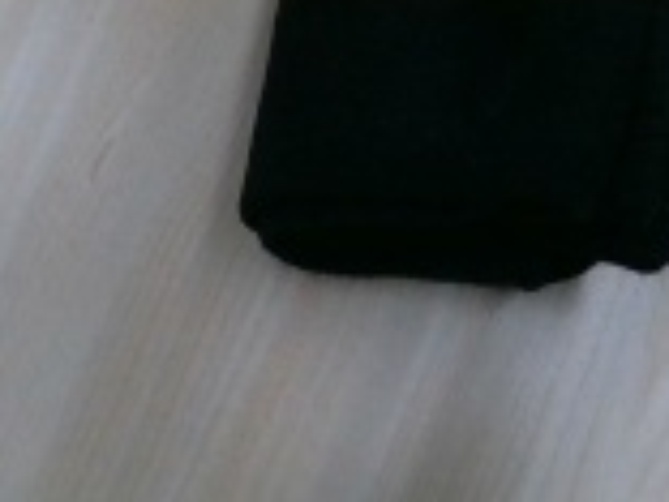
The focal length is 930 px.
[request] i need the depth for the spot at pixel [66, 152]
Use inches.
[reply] 7.0 inches
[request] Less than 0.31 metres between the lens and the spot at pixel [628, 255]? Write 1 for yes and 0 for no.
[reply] 1
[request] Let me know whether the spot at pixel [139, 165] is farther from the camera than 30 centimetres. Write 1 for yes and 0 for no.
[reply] 0
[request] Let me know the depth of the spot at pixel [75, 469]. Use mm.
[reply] 167 millimetres
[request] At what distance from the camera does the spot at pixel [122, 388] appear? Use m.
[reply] 0.170 metres
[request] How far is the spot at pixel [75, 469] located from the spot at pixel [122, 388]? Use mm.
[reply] 17 millimetres
